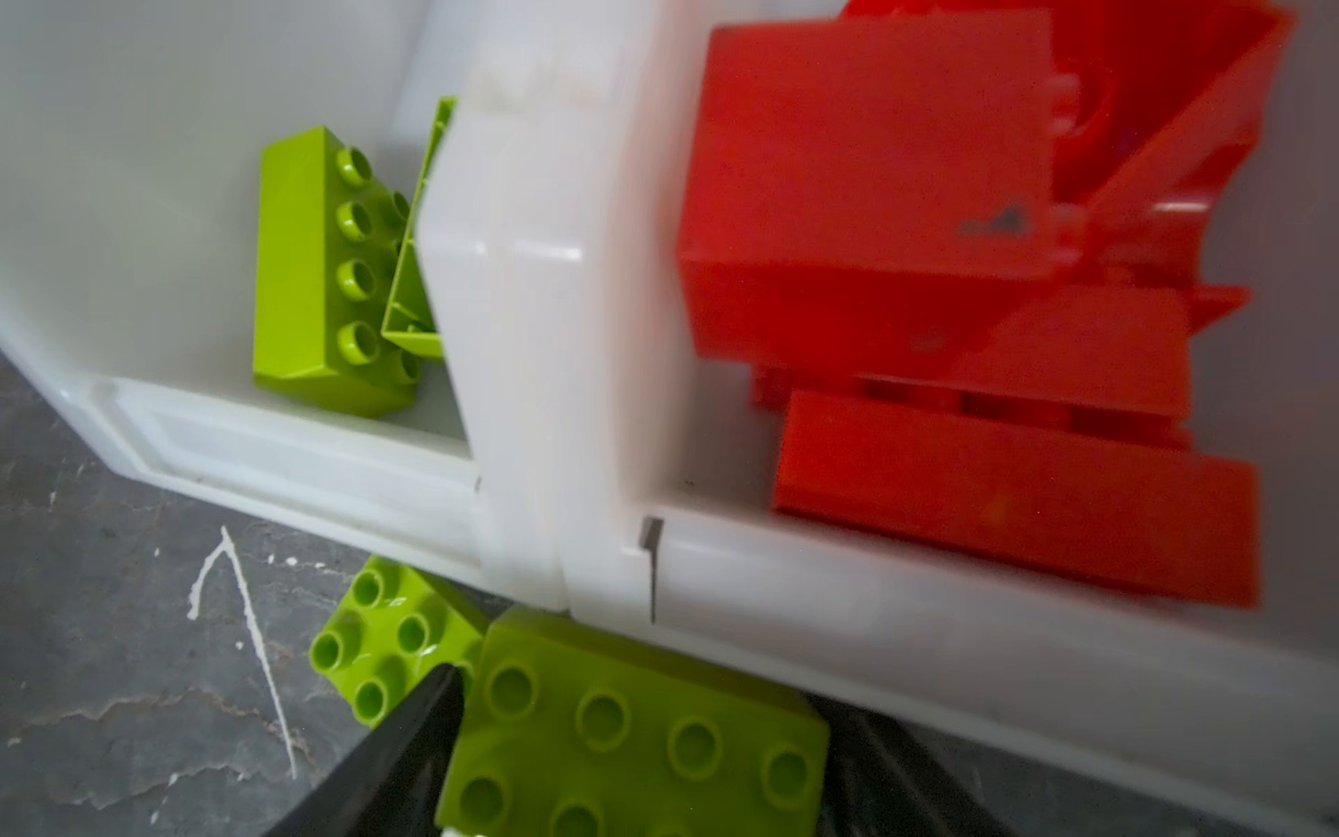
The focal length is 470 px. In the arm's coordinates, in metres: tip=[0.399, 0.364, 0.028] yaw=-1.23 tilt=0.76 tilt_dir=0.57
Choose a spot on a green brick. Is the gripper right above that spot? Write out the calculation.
Green brick: pixel (616, 739)
Where the gripper would land: (638, 686)
Gap right in the image ≈ 0.001 m
Gap up in the image ≈ -0.003 m
Image right, in the arm's axes = (cos(yaw), sin(yaw)) = (cos(-1.23), sin(-1.23)) = (0.334, -0.942)
Image up, in the arm's axes = (-sin(yaw), cos(yaw)) = (0.942, 0.334)
Move = gap right × image right + gap up × image up = 0.001 × (0.334, -0.942) + (-0.003) × (0.942, 0.334) = (-0.002, -0.002) m
New position = tip + move = (0.399, 0.364) + (-0.002, -0.002) = (0.397, 0.362) m
Length of the move = √((-0.002)² + (-0.002)²) = 0.003 m
Lined up (within 0.02 m)? 0.003 < 0.02, so yes
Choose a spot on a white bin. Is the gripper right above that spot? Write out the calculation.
White bin: pixel (597, 503)
Where the gripper would land: (638, 686)
Gap right in the image ≈ 0.003 m
Gap up in the image ≈ 0.030 m
Image right, in the arm's axes = (cos(yaw), sin(yaw)) = (cos(-1.23), sin(-1.23)) = (0.334, -0.942)
Image up, in the arm's axes = (-sin(yaw), cos(yaw)) = (0.942, 0.334)
Move = gap right × image right + gap up × image up = 0.003 × (0.334, -0.942) + 0.030 × (0.942, 0.334) = (0.029, 0.007) m
New position = tip + move = (0.399, 0.364) + (0.029, 0.007) = (0.428, 0.371) m
Length of the move = √(0.029² + 0.007²) = 0.030 m
Lined up (within 0.02 m)? 0.030 ≥ 0.02, so no
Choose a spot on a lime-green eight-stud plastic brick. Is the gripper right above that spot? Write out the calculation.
Lime-green eight-stud plastic brick: pixel (332, 219)
Where the gripper would land: (638, 686)
Gap right in the image ≈ -0.073 m
Gap up in the image ≈ 0.099 m
Image right, in the arm's axes = (cos(yaw), sin(yaw)) = (cos(-1.23), sin(-1.23)) = (0.334, -0.942)
Image up, in the arm's axes = (-sin(yaw), cos(yaw)) = (0.942, 0.334)
Move = gap right × image right + gap up × image up = -0.073 × (0.334, -0.942) + 0.099 × (0.942, 0.334) = (0.069, 0.102) m
New position = tip + move = (0.399, 0.364) + (0.069, 0.102) = (0.468, 0.466) m
Length of the move = √(0.069² + 0.102²) = 0.123 m
Lined up (within 0.02 m)? 0.123 ≥ 0.02, so no
